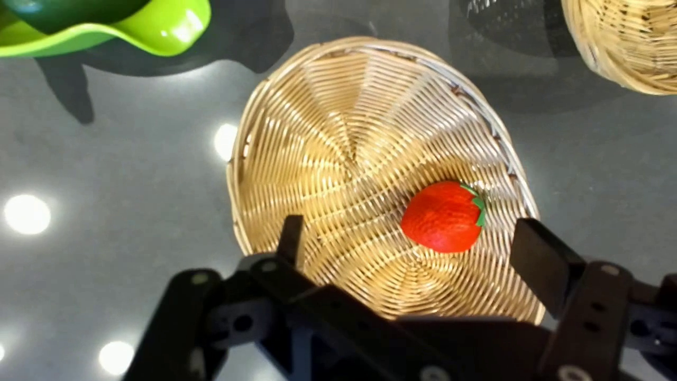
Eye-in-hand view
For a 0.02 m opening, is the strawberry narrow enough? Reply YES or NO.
NO.
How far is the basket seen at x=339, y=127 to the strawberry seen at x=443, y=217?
0.086 m.
